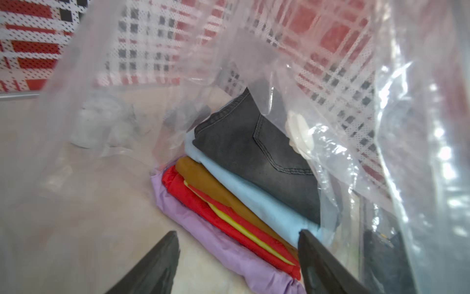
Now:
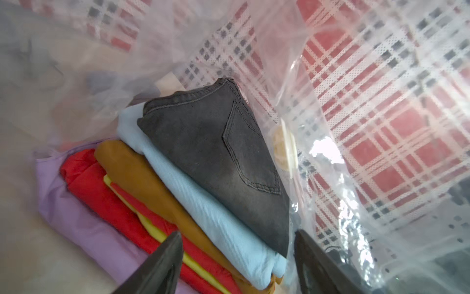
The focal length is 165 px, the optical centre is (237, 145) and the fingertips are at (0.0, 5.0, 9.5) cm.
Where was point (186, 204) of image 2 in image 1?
[234, 192]
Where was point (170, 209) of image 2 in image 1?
[225, 197]
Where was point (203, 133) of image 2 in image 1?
[236, 138]
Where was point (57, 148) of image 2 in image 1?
[158, 169]
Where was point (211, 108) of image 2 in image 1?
[240, 116]
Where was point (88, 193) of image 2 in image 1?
[178, 193]
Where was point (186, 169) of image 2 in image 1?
[228, 167]
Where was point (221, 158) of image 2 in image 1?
[253, 153]
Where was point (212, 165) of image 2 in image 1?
[246, 160]
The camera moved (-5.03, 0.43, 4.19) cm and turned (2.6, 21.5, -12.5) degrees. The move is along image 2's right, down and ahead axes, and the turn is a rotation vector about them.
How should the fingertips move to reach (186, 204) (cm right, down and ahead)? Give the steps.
Same point in image 1: (234, 192)
Lens distortion: small
With the camera's turn undone = (234, 192) rotated by (-2.6, -21.5, 12.5) degrees = (156, 196)
Parallax in x = 156 - 186 = -30 px
Pixels from centre = 156 - 237 = -81 px
Depth = (focal length * move right - pixels from centre * move ahead) / parallax = (165 * (-5.03) - (-81) * 4.19) / (-30) = (-829.95 - (-339.39)) / (-30) = -490.56 / (-30) = 16.4 cm
Right of the camera ~ -5.1 cm
Down from the camera ~ 5.5 cm
Offset = (right, down, depth) - fingertips = (-5.1, 5.5, 16.4) - (0.0, 5.0, 9.5) = (-5.1, 0.5, 6.9) cm
Between the fingers? no
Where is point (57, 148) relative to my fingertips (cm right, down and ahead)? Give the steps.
Same point in image 1: (158, 169)
Lens distortion: small
With the camera's turn undone = (158, 169) rotated by (-2.6, -21.5, 12.5) degrees = (53, 154)
Parallax in y = 154 - 148 = 6 px, too small to triangulate
Depth by eye ~ 20.0 cm
Right of the camera = (x - centre x) * depth / focal length = (57 - 237) * 20.0 / 165 = -21.8 cm
Down from the camera = (y - centre y) * depth / focal length = (148 - 145) * 20.0 / 165 = 0.4 cm
Offset = (right, down, depth) - fingertips = (-21.8, 0.4, 20.0) - (0.0, 5.0, 9.5) = (-21.8, -4.6, 10.5) cm
Between the fingers? no
